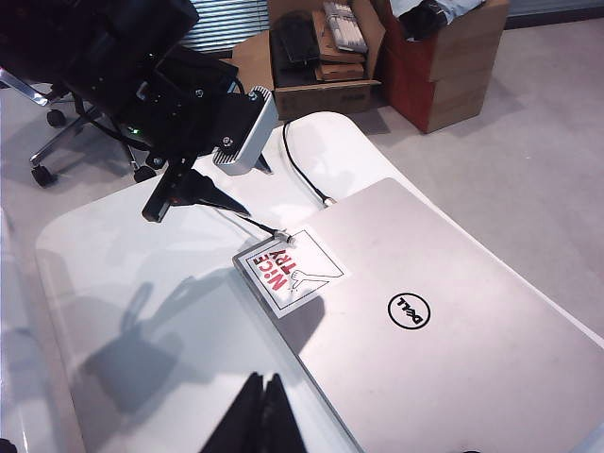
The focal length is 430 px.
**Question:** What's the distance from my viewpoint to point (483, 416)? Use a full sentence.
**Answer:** Point (483, 416) has a depth from the camera of 34.8 centimeters.

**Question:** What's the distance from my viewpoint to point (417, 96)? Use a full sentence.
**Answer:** Point (417, 96) has a depth from the camera of 170.0 centimeters.

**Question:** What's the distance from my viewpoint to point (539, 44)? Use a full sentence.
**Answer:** Point (539, 44) has a depth from the camera of 222.0 centimeters.

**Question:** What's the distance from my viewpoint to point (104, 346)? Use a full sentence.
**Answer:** Point (104, 346) has a depth from the camera of 42.5 centimeters.

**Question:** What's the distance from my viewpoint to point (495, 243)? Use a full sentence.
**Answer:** Point (495, 243) has a depth from the camera of 135.3 centimeters.

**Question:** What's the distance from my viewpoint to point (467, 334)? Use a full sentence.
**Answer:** Point (467, 334) has a depth from the camera of 39.6 centimeters.

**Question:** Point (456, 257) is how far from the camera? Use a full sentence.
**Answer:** The estimated depth of point (456, 257) from the camera is 45.5 centimeters.

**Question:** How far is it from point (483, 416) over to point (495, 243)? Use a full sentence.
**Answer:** A string stretched from point (483, 416) to point (495, 243) would measure 110.5 centimeters.

